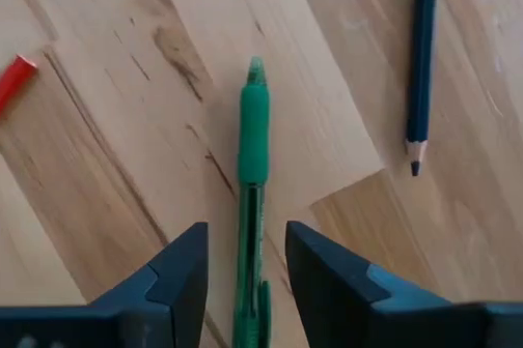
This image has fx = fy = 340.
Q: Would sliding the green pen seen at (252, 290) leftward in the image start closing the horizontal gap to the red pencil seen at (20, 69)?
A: yes
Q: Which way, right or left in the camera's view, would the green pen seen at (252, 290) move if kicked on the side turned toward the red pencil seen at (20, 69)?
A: right
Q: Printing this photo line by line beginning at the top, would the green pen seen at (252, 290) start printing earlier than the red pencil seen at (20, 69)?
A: no
